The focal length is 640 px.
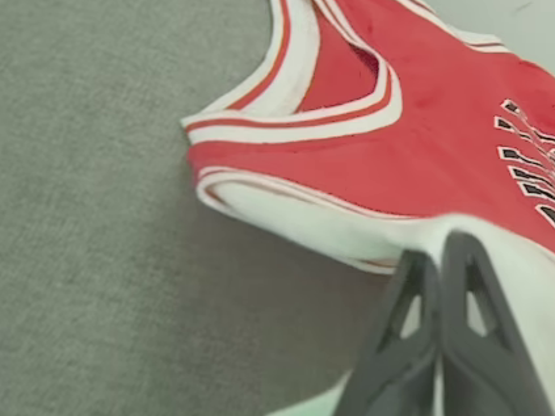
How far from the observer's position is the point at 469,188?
0.940 feet

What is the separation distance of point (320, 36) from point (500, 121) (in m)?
0.11

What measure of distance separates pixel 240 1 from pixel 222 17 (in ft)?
0.08

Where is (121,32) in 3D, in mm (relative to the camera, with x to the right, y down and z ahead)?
(-57, -67, 264)

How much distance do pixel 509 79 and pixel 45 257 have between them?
0.30 meters

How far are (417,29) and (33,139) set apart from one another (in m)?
0.23

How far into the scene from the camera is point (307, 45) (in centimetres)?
31.0

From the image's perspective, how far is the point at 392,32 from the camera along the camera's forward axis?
1.158 ft

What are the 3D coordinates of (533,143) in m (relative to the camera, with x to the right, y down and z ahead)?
(0.148, -0.038, 0.348)

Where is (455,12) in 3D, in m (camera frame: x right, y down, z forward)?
(0.164, -0.182, 0.571)

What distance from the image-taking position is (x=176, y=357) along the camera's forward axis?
7.36 inches

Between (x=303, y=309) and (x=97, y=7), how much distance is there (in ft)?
0.48

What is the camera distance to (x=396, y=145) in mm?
285

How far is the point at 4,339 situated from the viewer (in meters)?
0.17

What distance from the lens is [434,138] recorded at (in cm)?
30.1

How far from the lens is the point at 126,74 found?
0.25 metres

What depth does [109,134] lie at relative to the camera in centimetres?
22.7
